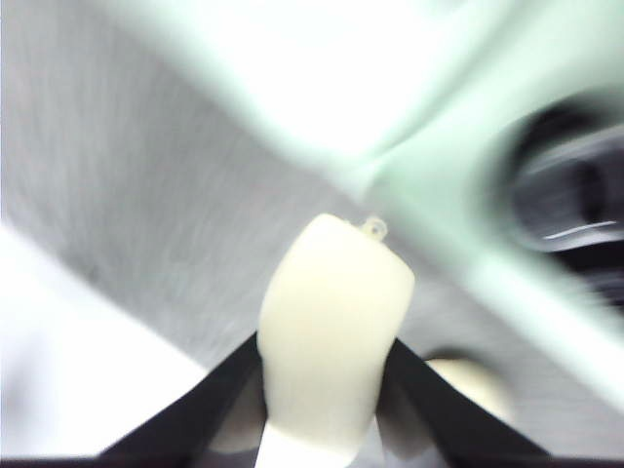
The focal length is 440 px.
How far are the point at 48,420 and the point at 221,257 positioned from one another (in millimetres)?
168

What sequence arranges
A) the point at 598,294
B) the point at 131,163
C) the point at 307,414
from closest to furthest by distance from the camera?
the point at 307,414, the point at 598,294, the point at 131,163

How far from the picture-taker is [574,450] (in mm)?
233

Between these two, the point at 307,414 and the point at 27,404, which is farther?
the point at 27,404

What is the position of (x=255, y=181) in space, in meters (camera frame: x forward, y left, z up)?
(0.219, 0.032, 0.025)

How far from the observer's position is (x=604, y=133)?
0.450 feet

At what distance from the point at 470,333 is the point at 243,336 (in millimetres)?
121

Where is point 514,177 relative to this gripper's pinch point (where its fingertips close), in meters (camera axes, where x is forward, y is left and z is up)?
(0.023, -0.063, 0.048)

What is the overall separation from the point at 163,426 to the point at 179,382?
201 millimetres

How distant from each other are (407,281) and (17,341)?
0.881 feet

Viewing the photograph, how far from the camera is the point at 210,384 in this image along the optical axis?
8.8cm

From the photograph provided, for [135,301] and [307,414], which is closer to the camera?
[307,414]

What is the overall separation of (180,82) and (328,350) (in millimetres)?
166

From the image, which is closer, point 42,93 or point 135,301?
point 42,93

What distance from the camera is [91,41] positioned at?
211mm

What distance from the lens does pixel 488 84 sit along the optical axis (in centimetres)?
13.8

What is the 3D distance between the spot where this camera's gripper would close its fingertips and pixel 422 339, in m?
0.121

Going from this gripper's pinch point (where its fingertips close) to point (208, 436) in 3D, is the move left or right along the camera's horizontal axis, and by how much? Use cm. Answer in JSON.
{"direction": "left", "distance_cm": 1.9}

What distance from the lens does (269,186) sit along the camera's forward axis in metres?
0.219

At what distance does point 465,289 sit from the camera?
21.8 cm

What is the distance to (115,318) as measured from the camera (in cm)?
25.4

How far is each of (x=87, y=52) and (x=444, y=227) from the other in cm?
18.7

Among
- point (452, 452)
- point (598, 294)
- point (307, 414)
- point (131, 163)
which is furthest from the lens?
point (131, 163)

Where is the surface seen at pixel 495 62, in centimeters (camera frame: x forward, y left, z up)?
(13.6, -5.4, 5.2)

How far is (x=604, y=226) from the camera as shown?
0.145 meters

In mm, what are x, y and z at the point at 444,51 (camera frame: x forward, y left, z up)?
(149, -42, 61)

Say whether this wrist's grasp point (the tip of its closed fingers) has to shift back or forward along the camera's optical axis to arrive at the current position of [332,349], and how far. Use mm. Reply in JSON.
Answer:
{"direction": "back", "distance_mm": 31}
